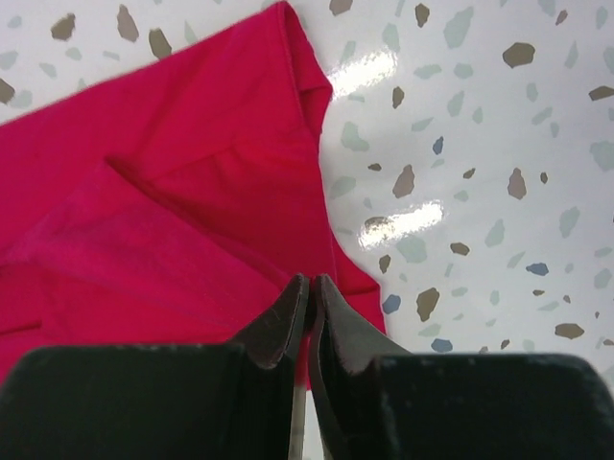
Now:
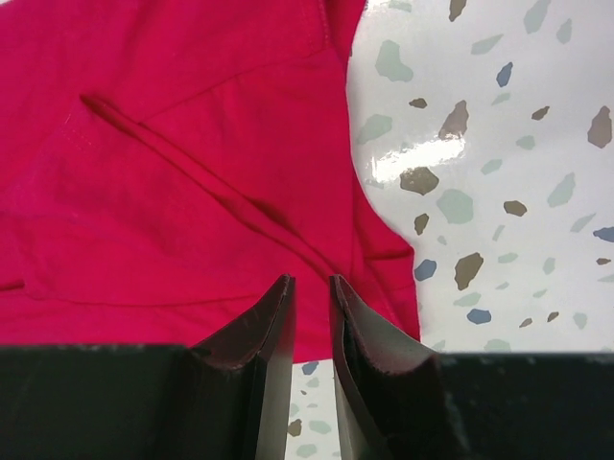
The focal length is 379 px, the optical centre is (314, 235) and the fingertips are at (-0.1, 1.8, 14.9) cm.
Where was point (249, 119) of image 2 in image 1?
[243, 180]
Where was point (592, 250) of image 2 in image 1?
[527, 283]
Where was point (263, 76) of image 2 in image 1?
[254, 147]
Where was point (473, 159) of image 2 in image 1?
[421, 210]
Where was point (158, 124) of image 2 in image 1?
[167, 183]
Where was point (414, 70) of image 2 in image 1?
[370, 143]
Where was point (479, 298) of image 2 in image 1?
[439, 328]
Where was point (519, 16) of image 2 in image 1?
[443, 105]
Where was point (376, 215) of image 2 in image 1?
[347, 257]
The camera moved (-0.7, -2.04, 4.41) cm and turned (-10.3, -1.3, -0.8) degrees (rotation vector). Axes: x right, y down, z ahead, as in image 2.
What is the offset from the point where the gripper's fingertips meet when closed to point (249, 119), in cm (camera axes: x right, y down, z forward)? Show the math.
Same point in image 1: (243, 180)
Lens distortion: small, but the point shifts too little to triangulate reliably
Estimated depth ≈ 19.7 cm
Right of the camera = (x - centre x) × depth / focal length = (249 - 314) × 19.7 / 379 = -3.4 cm
Down from the camera = (y - centre y) × depth / focal length = (119 - 235) × 19.7 / 379 = -6.0 cm
Offset = (right, down, depth) - fingertips = (-3.4, -6.0, 19.7) - (-0.1, 1.8, 14.9) = (-3.3, -7.8, 4.8) cm
Between the fingers? no
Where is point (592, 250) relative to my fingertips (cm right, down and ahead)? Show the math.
Same point in image 1: (527, 283)
Lens distortion: small
Without the rotation = (527, 283) rotated by (10.3, 1.3, 0.8) degrees = (537, 218)
Parallax in x = 537 - 592 = -55 px
Pixels from centre = 537 - 314 = 223 px
Depth = (focal length × move right - pixels from centre × move ahead) / parallax = (379 × (-0.7) - 223 × 4.41) / (-55) = (-265.3 - 983.43) / (-55) = -1248.73 / (-55) = 22.7 cm
Right of the camera ≈ 16.9 cm
Down from the camera ≈ 0.9 cm
Offset = (right, down, depth) - fingertips = (16.9, 0.9, 22.7) - (-0.1, 1.8, 14.9) = (17.0, -0.9, 7.8) cm
Between the fingers? no
